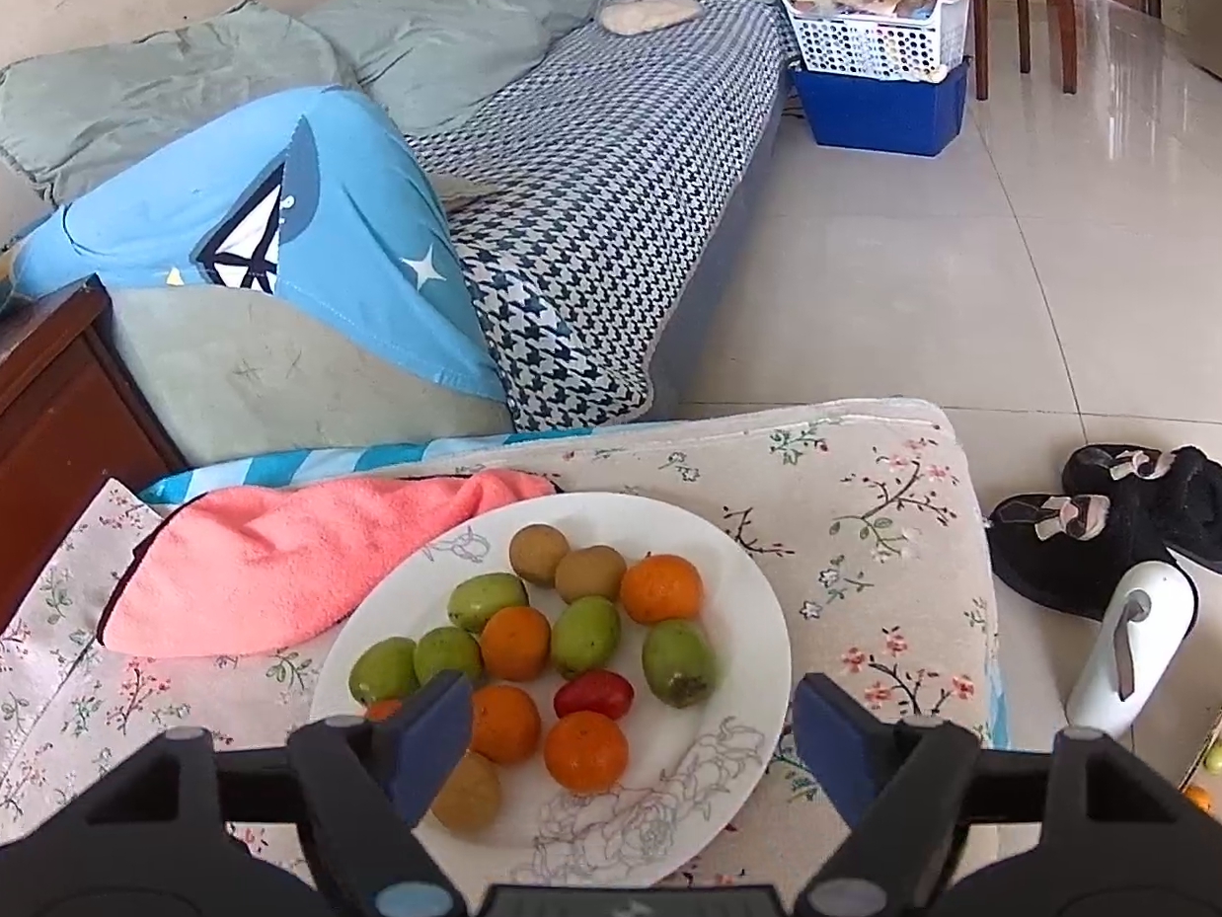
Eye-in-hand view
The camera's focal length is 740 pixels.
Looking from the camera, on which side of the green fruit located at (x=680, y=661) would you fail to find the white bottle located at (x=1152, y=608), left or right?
left

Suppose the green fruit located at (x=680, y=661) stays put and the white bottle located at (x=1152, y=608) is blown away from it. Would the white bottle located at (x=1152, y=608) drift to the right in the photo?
yes

